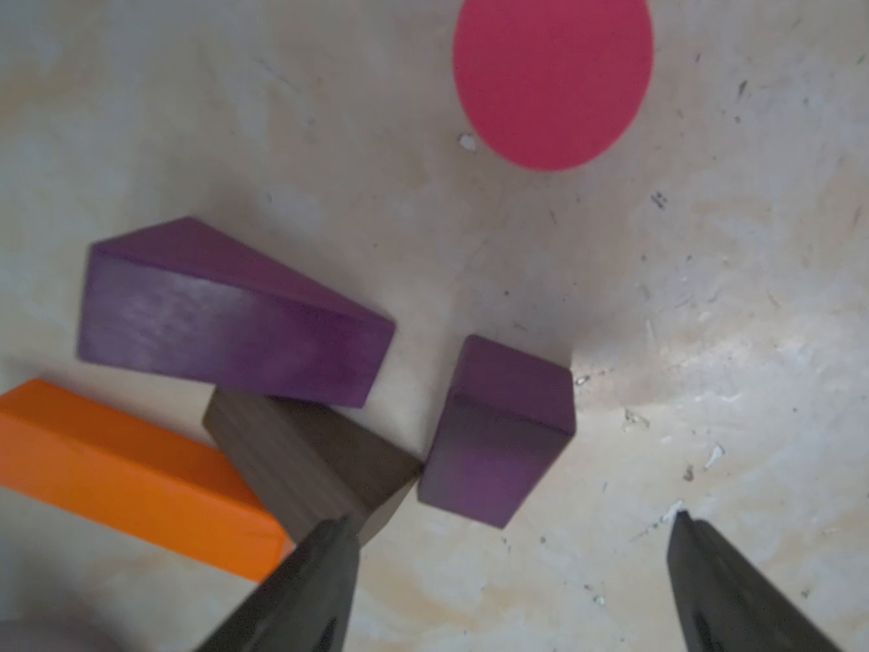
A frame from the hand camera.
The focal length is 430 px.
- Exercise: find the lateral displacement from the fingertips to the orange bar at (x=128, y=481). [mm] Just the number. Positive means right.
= -108
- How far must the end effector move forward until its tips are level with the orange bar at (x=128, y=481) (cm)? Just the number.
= 2.6
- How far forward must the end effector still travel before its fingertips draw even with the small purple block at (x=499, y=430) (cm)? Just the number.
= 1.0
